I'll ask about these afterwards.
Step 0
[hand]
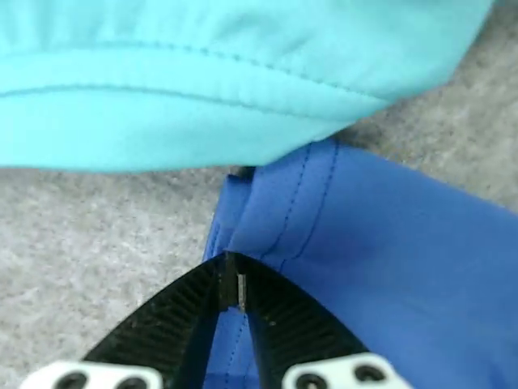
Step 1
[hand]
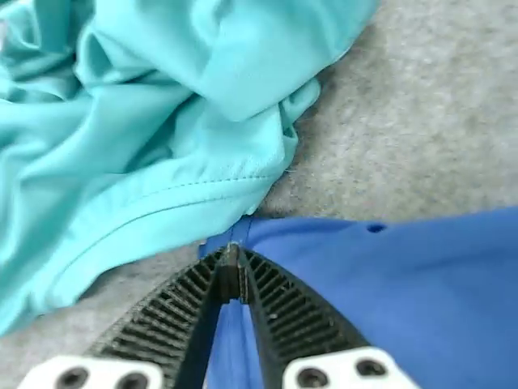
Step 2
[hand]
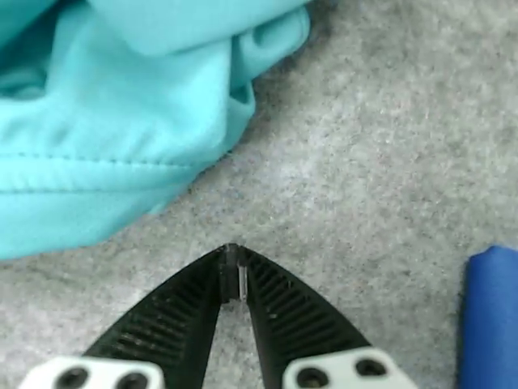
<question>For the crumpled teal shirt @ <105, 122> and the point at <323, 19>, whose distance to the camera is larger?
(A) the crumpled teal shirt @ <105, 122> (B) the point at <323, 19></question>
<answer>(B)</answer>
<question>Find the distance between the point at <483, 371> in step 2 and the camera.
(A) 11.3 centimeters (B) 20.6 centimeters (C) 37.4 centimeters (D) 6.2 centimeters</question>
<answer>(A)</answer>
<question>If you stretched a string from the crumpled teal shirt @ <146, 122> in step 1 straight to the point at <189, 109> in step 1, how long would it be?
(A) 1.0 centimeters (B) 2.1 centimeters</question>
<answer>(B)</answer>
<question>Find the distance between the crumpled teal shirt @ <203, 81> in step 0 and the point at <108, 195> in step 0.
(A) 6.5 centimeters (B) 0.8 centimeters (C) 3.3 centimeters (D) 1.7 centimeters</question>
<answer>(A)</answer>
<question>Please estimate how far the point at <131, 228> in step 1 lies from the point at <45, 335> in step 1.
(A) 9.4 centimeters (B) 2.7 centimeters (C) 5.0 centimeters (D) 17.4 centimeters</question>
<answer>(A)</answer>
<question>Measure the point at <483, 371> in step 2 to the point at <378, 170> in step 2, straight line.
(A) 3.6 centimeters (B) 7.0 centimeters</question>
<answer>(B)</answer>
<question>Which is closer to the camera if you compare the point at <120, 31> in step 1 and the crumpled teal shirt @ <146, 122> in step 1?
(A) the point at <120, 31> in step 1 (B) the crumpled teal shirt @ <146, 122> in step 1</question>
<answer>(A)</answer>
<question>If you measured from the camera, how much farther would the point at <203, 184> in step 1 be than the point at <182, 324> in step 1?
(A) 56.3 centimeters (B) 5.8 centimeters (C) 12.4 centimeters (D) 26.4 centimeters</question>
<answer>(B)</answer>
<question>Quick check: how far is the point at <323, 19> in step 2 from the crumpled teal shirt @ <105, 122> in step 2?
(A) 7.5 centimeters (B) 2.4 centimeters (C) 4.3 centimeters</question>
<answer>(A)</answer>
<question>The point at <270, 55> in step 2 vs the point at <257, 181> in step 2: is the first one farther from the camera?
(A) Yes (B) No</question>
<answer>(B)</answer>
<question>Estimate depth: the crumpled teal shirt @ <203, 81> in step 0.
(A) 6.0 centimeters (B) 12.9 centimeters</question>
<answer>(A)</answer>
